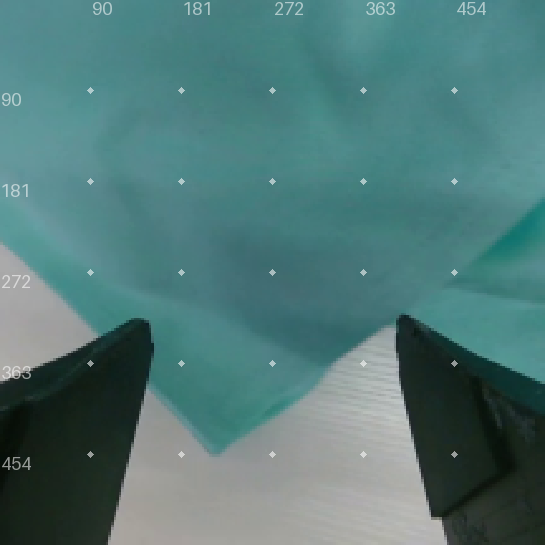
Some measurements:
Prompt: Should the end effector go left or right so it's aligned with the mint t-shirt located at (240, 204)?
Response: left

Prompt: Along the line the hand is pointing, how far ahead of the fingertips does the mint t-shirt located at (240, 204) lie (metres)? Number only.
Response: 0.053

